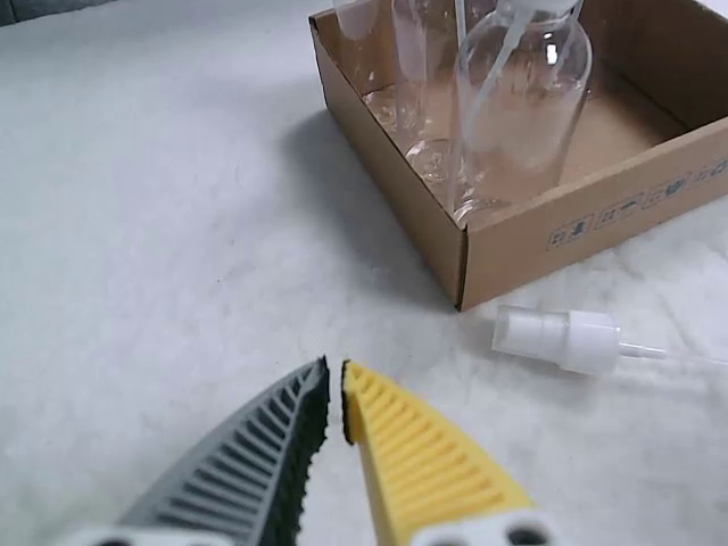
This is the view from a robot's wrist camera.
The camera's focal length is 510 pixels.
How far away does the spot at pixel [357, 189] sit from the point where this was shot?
25.3 centimetres
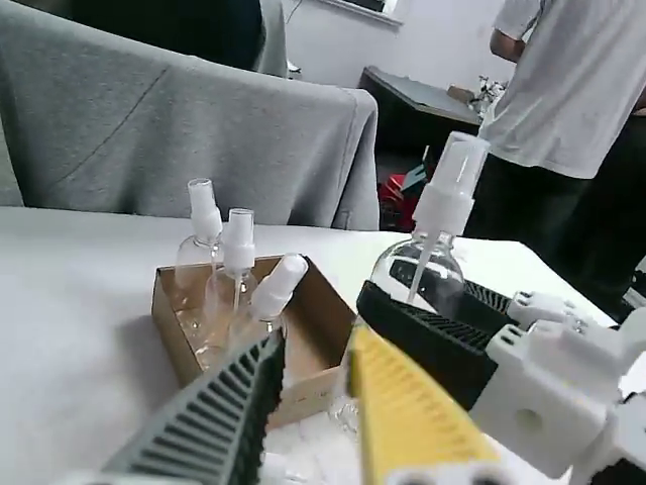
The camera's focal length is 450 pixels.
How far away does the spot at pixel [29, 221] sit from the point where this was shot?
49.3 centimetres
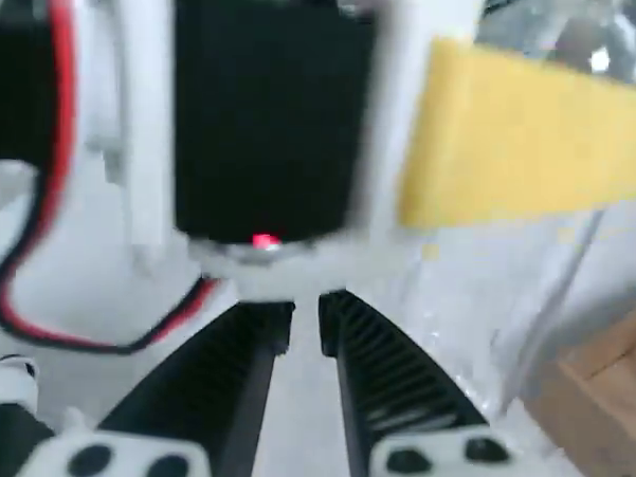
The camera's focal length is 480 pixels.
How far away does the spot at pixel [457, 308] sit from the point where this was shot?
32.6 centimetres
